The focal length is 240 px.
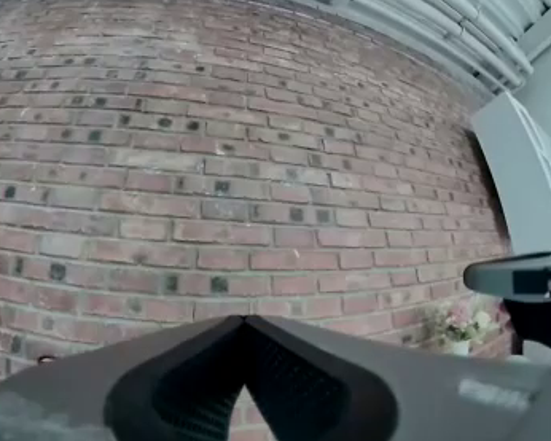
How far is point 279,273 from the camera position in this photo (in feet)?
1.866

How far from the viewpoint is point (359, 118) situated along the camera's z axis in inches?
32.32

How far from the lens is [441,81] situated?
4.121ft

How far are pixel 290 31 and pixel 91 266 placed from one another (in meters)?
1.137

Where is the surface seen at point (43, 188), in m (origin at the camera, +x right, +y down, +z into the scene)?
(-0.544, -0.062, 0.409)

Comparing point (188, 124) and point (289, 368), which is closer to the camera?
point (289, 368)

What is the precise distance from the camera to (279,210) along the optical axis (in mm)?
611

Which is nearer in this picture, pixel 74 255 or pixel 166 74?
pixel 74 255

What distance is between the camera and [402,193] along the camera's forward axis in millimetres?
787

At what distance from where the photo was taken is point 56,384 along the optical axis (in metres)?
0.042

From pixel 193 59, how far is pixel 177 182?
1.489 ft

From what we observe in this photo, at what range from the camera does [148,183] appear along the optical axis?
1.672 ft

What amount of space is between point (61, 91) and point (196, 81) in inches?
16.50

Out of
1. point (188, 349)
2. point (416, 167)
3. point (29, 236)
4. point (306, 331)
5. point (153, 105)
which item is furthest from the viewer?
point (416, 167)

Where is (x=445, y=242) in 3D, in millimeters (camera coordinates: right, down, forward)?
(616, 91, 807)

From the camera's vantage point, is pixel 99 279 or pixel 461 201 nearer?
pixel 99 279

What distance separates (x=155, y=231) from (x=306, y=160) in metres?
0.454

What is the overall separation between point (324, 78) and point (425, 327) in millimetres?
922

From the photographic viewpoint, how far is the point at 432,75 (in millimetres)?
1229

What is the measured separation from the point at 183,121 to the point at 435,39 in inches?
66.19

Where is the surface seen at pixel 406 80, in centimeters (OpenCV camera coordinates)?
(70.3, -69.9, 106.6)

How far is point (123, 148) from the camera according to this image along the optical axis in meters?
0.505

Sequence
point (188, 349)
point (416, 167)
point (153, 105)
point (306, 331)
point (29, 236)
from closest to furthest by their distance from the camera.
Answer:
1. point (188, 349)
2. point (306, 331)
3. point (29, 236)
4. point (153, 105)
5. point (416, 167)
